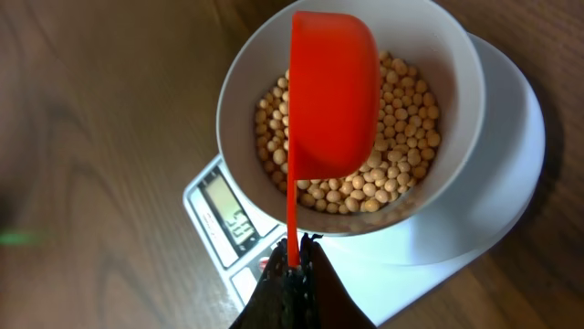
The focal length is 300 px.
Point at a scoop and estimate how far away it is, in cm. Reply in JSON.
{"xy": [333, 88], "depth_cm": 8.8}
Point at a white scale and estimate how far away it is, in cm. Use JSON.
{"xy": [392, 261], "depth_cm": 15.5}
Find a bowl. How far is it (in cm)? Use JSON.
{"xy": [416, 30], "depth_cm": 14.3}
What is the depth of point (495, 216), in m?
0.141
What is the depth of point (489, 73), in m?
0.153
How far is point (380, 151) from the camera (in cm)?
15.3
